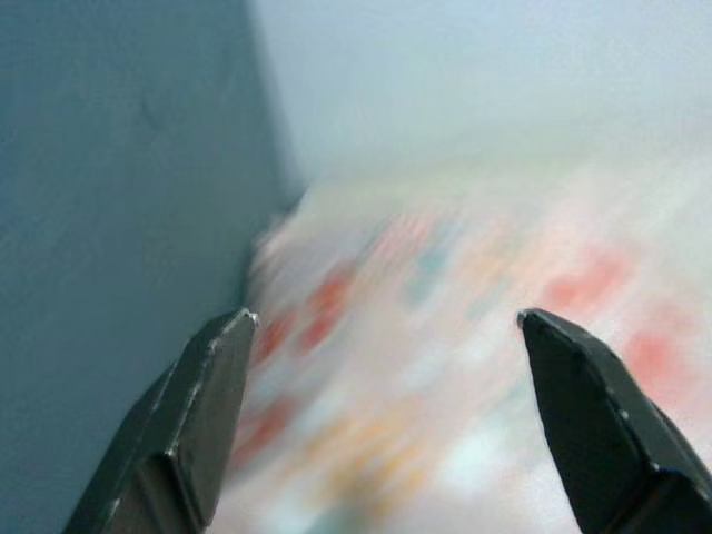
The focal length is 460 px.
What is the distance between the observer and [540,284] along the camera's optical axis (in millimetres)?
408

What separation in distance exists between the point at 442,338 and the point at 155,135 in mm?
304

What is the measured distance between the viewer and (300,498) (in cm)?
34.6

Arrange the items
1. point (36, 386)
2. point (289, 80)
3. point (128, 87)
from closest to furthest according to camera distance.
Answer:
point (36, 386) < point (128, 87) < point (289, 80)

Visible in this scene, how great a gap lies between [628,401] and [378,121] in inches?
30.70

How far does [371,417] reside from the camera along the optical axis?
0.39 m

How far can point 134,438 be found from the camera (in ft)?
0.23

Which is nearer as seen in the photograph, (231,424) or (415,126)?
(231,424)

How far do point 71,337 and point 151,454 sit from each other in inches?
8.83

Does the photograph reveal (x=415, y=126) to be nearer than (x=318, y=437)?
No

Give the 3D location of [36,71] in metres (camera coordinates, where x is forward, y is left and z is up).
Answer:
(0.244, 0.175, 0.105)

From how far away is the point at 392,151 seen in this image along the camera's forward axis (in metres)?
0.83

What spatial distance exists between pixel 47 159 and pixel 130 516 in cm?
24.7

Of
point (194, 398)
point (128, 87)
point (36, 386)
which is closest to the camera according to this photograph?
point (194, 398)

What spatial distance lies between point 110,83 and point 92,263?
0.428 feet

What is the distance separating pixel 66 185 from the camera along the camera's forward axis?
0.26m

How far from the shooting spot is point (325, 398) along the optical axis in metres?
0.41

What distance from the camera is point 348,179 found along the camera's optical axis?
0.85m

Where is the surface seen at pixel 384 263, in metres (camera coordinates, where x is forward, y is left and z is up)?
(0.545, -0.032, 0.003)

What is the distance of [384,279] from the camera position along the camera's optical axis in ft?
1.69

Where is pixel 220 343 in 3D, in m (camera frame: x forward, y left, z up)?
(0.088, 0.027, -0.015)

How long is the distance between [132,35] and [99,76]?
69 mm

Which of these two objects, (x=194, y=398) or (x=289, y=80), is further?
(x=289, y=80)
